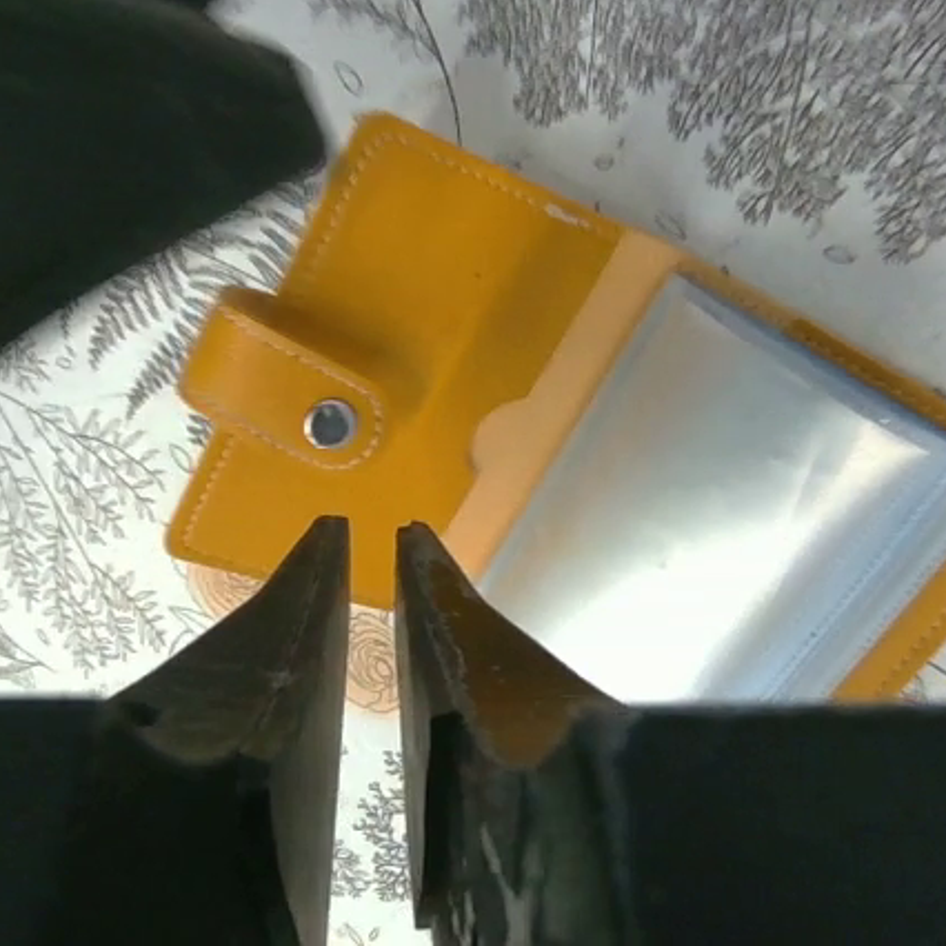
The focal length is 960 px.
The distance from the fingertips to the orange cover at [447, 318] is 0.059m.
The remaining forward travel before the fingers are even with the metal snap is 0.032m.
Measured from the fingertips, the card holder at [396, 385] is 0.051m away.
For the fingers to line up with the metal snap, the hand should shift 0.008m to the left.
